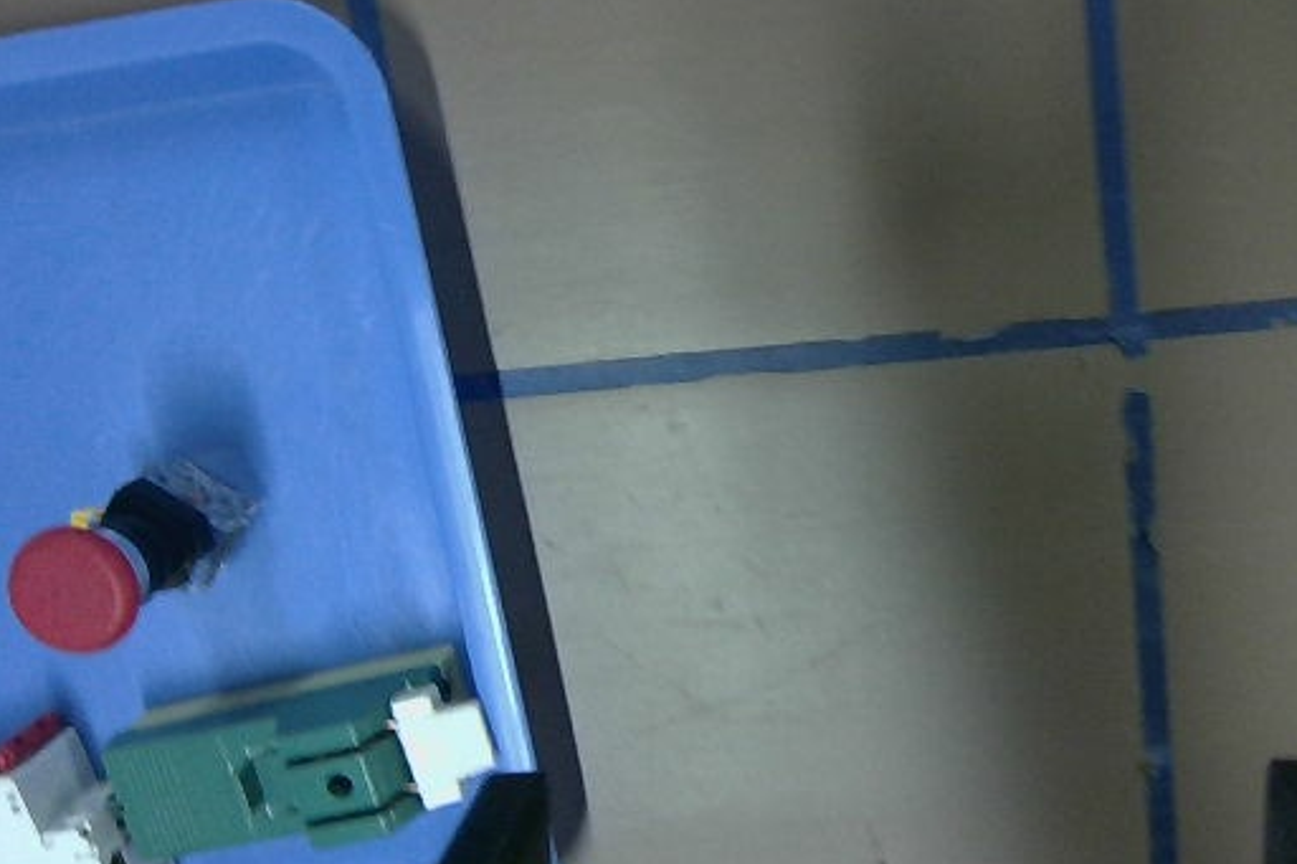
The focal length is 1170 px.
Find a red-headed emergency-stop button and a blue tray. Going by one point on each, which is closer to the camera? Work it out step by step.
Red-headed emergency-stop button: pixel (77, 586), depth ≈ 34.6 cm
Blue tray: pixel (211, 300), depth ≈ 40.3 cm
Depths: 34.6 < 40.3
Closer to the camera: red-headed emergency-stop button
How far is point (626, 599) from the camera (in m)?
0.421
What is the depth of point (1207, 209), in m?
0.391
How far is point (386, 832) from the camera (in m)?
0.385
